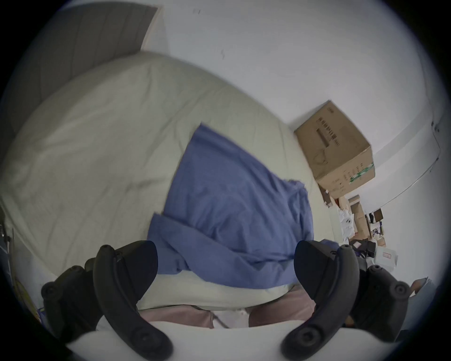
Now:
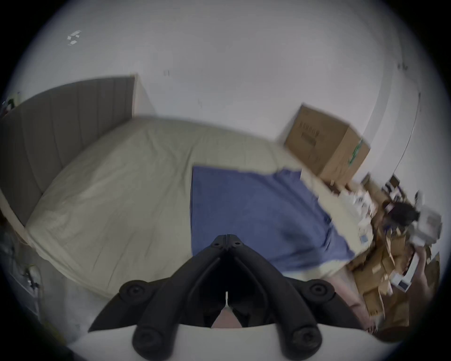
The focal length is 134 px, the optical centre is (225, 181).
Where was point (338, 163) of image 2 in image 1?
[342, 175]
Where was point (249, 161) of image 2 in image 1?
[258, 136]
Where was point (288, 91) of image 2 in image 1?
[321, 82]
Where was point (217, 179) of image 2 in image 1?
[217, 146]
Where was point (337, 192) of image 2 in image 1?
[328, 204]
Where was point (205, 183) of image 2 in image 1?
[202, 148]
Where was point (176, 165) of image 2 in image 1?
[172, 114]
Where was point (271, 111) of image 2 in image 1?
[296, 93]
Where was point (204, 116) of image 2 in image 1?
[222, 71]
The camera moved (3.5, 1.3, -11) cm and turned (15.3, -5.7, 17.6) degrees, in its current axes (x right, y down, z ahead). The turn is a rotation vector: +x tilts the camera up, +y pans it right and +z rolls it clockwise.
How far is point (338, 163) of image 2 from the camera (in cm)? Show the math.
In image 1: (342, 175)
Lens distortion: too large to triangulate
Depth by eye ≈ 78.0 cm
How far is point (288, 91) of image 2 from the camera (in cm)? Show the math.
In image 1: (321, 82)
Lens distortion: too large to triangulate
Depth by eye ≈ 95.5 cm
